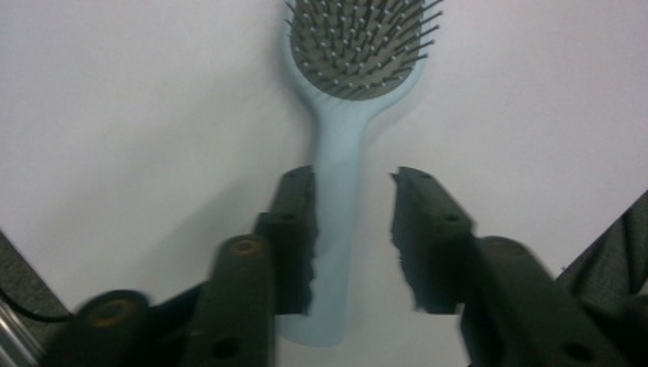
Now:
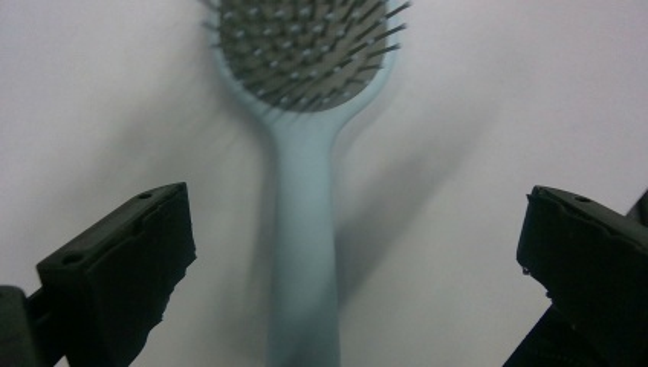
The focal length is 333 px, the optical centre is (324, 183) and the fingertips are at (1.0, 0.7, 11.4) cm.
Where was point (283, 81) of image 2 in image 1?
[334, 73]
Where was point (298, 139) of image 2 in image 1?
[339, 120]
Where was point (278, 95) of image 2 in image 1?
[329, 83]
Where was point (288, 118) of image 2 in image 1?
[333, 102]
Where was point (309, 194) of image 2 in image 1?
[340, 162]
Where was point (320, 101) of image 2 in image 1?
[360, 92]
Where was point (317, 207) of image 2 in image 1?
[347, 169]
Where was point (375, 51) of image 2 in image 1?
[407, 60]
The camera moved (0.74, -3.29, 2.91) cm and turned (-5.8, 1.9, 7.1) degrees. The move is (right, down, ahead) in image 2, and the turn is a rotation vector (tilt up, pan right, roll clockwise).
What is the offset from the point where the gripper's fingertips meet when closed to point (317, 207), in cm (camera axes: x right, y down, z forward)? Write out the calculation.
Match in image 1: (347, 169)
Lens distortion: small
Corrected for the turn = (347, 169) rotated by (5.8, -1.9, -7.1) degrees = (332, 133)
Disparity in y = 133 - 207 = -74 px
Pixels from centre = 133 - 183 = -50 px
Depth = (focal length × move down - pixels from centre × move ahead) / disparity = (333 × (-3.29) - (-50) × 2.91) / (-74) = (-1095.57 - (-145.5)) / (-74) = -950.07 / (-74) = 12.8 cm
Right of the camera = (x - centre x) × depth / focal length = (317 - 324) × 12.8 / 333 = -0.3 cm
Down from the camera = (y - centre y) × depth / focal length = (207 - 183) × 12.8 / 333 = 0.9 cm
Offset = (right, down, depth) - fingertips = (-0.3, 0.9, 12.8) - (1.0, 0.7, 11.4) = (-1.3, 0.2, 1.4) cm
Between the fingers? maybe
